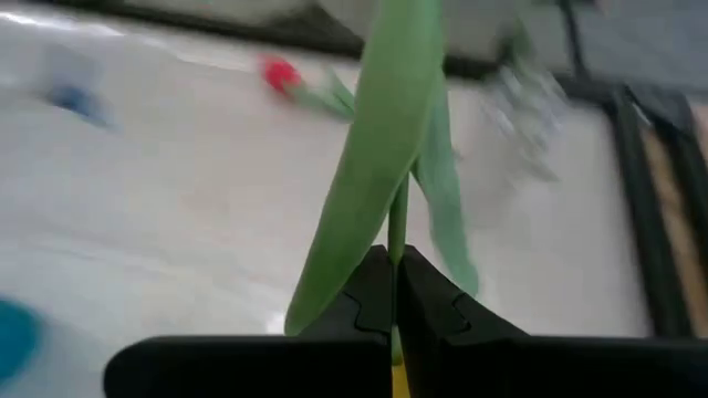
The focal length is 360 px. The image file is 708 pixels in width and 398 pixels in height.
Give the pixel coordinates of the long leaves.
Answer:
(376,166)

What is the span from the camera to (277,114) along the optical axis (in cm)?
39.4

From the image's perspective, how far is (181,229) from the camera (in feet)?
1.029

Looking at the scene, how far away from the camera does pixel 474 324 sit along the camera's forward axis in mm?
61

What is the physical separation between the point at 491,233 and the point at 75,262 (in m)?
0.356

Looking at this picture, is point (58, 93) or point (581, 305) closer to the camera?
point (581, 305)

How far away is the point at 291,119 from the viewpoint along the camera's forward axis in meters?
0.391

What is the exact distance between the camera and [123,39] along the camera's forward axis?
1.500 feet

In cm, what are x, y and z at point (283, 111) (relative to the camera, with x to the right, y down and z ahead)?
(-8.3, -10.0, 39.8)

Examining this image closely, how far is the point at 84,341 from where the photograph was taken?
26.1 cm

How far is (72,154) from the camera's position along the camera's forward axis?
35.3 centimetres

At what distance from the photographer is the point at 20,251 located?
29.6cm

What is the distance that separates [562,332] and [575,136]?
8.80 inches

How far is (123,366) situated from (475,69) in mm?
468

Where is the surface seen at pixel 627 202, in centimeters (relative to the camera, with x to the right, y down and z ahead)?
(26.2, 0.2, 34.6)

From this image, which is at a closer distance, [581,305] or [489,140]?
[581,305]

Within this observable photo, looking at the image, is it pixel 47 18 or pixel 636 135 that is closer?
pixel 636 135

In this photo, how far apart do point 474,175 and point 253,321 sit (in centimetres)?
24.4
